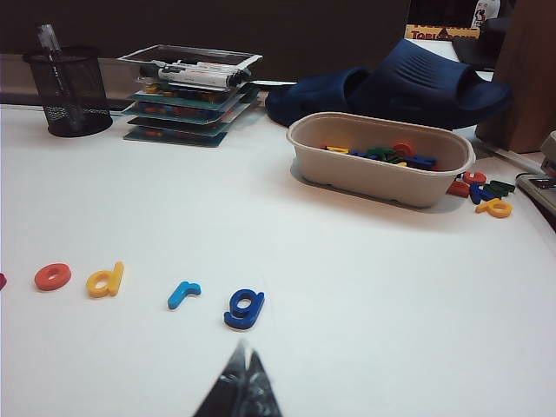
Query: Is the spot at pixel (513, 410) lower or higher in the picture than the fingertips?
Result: lower
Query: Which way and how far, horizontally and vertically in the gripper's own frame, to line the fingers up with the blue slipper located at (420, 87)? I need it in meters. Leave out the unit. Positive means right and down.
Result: (0.159, 0.040)
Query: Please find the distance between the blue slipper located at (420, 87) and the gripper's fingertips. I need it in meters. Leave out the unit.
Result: 0.438
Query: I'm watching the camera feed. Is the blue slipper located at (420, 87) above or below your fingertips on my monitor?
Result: above
